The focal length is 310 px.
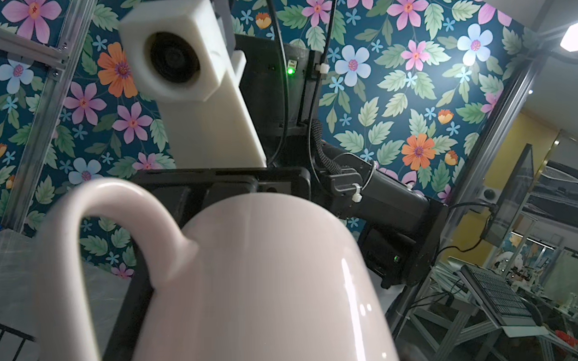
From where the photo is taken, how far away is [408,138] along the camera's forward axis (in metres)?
0.84

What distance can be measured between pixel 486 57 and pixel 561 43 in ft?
0.49

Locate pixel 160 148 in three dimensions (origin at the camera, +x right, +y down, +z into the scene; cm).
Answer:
(-32.7, -7.4, 77.2)

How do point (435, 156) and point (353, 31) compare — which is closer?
point (353, 31)

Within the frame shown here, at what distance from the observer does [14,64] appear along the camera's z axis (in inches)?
24.16

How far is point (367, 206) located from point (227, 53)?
0.912 feet

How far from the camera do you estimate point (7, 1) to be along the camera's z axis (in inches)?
21.66

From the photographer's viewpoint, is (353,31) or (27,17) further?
(353,31)

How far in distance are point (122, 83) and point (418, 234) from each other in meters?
0.73

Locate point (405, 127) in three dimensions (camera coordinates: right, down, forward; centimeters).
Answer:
(30.6, -13.0, 84.0)

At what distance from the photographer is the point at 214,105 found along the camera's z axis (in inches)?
5.31

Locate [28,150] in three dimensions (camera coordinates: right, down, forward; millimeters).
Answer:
(-629, -68, 718)

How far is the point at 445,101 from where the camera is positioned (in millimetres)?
846

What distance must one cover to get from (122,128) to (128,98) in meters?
0.07

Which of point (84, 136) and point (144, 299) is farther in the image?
point (84, 136)

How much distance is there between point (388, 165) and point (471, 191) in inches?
9.41

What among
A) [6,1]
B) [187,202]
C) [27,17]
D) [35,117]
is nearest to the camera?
[187,202]

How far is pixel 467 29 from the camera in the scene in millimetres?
827

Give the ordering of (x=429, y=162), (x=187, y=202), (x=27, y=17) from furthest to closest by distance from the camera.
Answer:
(x=429, y=162), (x=27, y=17), (x=187, y=202)

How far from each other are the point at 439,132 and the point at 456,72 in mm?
149

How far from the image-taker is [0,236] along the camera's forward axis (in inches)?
27.57

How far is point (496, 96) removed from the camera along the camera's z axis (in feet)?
2.83

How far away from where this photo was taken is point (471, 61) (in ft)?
2.76
